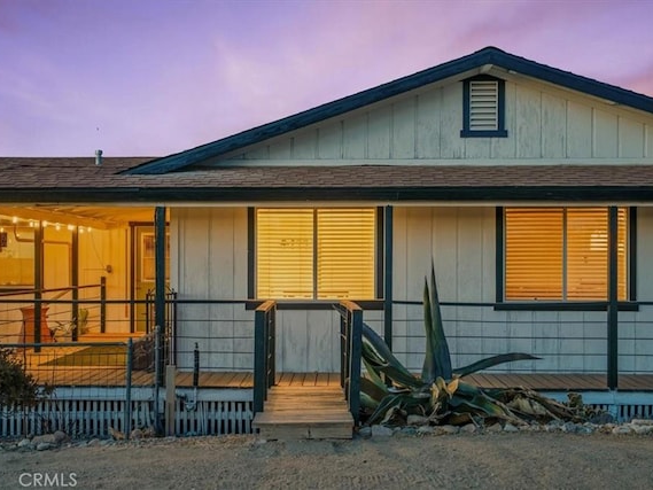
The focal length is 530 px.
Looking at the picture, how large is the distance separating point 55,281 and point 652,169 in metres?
10.1

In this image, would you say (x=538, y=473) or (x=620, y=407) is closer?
(x=538, y=473)

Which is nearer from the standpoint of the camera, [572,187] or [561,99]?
[572,187]

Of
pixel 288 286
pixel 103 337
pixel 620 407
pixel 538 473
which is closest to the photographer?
pixel 538 473

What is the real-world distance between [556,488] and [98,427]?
16.9ft

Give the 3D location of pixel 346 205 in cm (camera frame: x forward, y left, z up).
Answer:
(676, -25, 50)

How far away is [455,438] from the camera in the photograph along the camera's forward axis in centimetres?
517

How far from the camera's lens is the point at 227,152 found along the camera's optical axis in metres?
7.81

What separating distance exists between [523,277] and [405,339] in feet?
6.33

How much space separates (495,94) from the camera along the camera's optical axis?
7984mm

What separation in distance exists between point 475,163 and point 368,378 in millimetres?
3583

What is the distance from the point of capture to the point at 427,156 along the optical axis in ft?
26.1

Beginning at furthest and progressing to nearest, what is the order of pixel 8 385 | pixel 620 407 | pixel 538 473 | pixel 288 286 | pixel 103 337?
pixel 103 337, pixel 288 286, pixel 620 407, pixel 8 385, pixel 538 473

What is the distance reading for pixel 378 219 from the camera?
7.72 metres

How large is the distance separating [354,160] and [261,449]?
4548 millimetres

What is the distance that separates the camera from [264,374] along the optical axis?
218 inches

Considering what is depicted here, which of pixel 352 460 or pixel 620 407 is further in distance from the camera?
pixel 620 407

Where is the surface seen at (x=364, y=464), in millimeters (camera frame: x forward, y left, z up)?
(4476, -320, -1858)

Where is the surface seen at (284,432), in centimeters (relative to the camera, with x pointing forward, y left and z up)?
(505, 41, -180)

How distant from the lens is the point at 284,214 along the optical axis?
7801 mm

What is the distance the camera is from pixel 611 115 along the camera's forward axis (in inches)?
312

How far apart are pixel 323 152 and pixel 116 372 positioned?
431 centimetres

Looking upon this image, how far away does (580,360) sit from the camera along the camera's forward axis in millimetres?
7624
